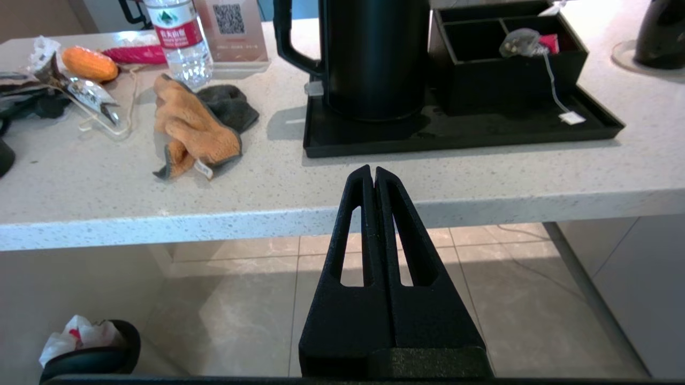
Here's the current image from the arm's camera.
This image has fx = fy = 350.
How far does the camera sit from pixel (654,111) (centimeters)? 43.0 centimeters.
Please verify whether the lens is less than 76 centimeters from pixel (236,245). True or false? False.
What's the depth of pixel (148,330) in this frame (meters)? 1.163 meters.
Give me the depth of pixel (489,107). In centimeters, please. 44.6 centimeters.
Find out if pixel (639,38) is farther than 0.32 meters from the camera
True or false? True.
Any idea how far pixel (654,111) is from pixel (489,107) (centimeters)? 20.4 centimeters.
